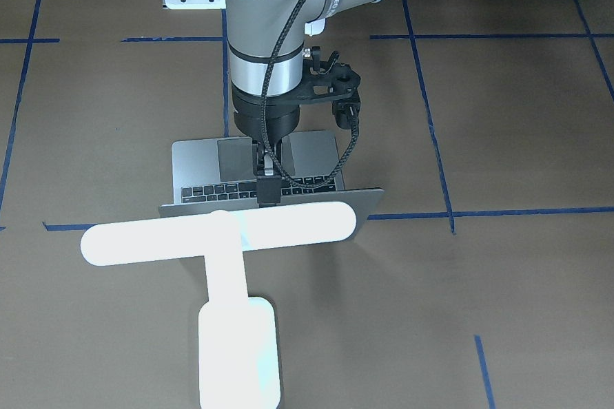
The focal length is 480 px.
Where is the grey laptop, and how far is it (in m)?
(213, 175), 0.861 m
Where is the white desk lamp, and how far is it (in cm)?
(240, 334), 43.5 cm
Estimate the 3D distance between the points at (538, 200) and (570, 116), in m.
0.21
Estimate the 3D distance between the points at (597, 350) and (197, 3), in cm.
97.5
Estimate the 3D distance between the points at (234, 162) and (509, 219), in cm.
51.0
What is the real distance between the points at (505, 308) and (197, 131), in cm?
62.1
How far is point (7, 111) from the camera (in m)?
0.91
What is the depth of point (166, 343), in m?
0.75
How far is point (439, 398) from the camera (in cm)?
73.0
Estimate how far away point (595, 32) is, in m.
1.06
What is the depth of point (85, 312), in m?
0.76
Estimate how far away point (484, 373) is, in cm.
75.1
